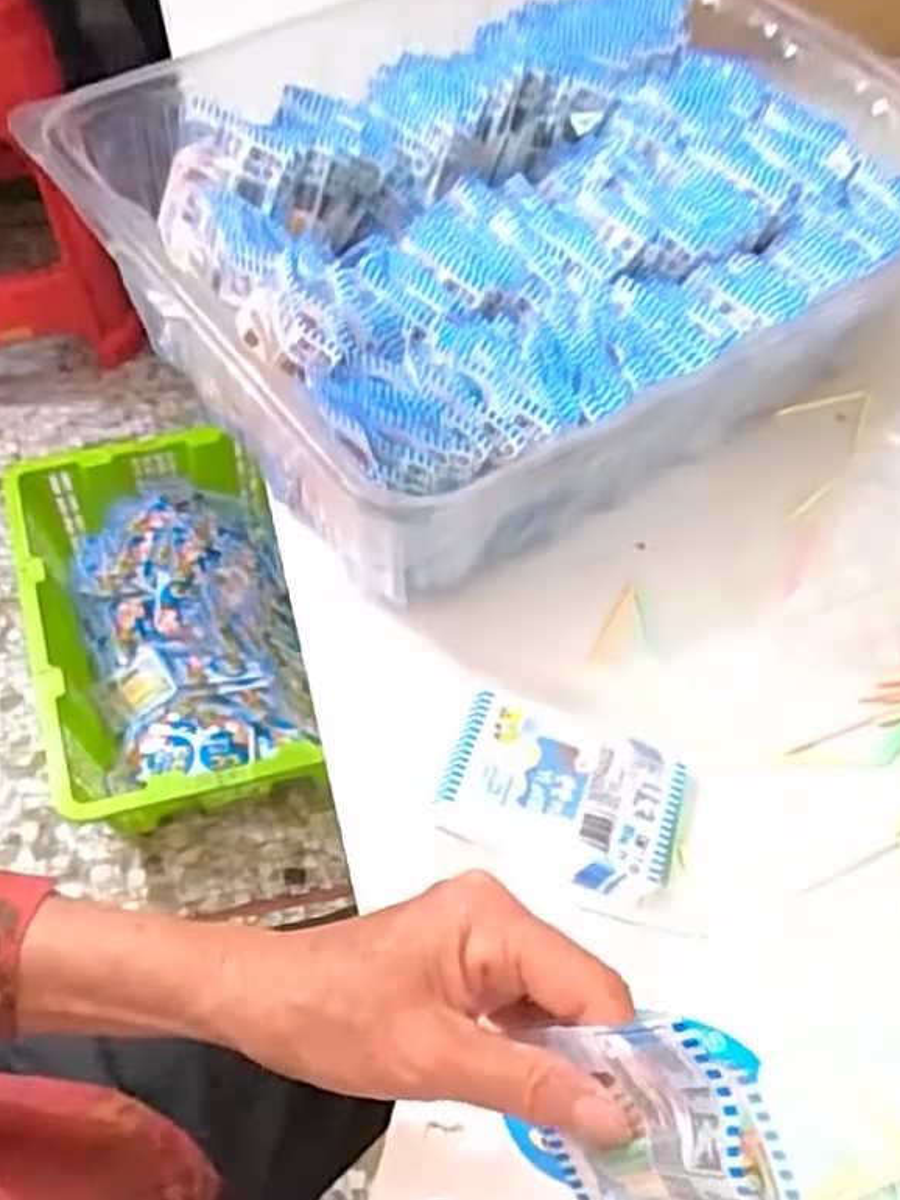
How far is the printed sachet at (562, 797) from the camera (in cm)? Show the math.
Edge pixels: (445, 760), (681, 841)
Actual span: about 11.7 cm
Span in the image = sqrt((681 - 445)^2 + (841 - 760)^2) = 250 px
Focal length: about 1000 px
Depth = focal length * actual span / span in the image = 1000 * 11.7 / 250 = 46.8 cm
